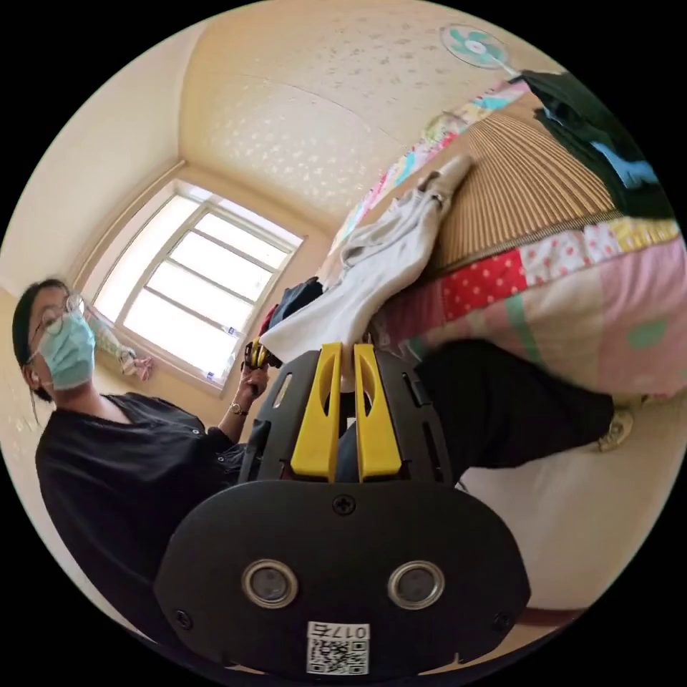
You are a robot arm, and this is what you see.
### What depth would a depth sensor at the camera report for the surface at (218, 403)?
about 1.86 m

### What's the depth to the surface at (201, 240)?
about 2.07 m

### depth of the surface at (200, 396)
about 1.82 m

